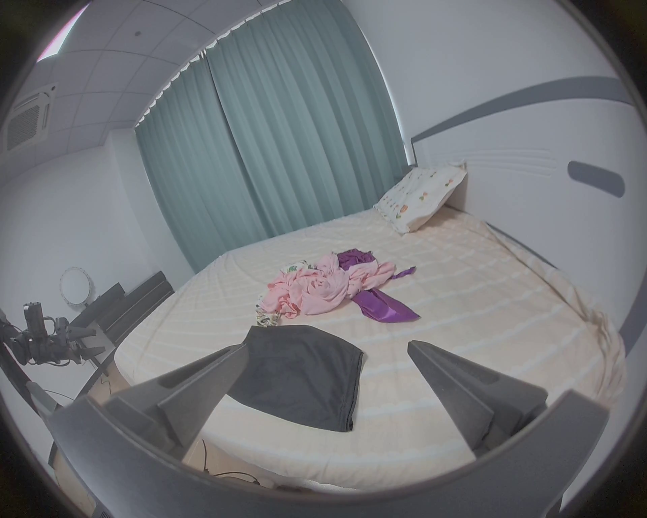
In this photo, of the point at [410, 267] and the point at [312, 419], the one closer to the camera is the point at [312, 419].
In the real scene, the point at [253, 307] and the point at [312, 419] are separated by 0.47 meters, point to point.
Comparing how far the point at [178, 221] and the point at [352, 184] are from the camera, the nearer is the point at [352, 184].
The camera is separated from the point at [367, 117] by 1.28 meters.
From the camera's viewpoint, the farther of the point at [253, 307] and the point at [330, 189] is the point at [330, 189].
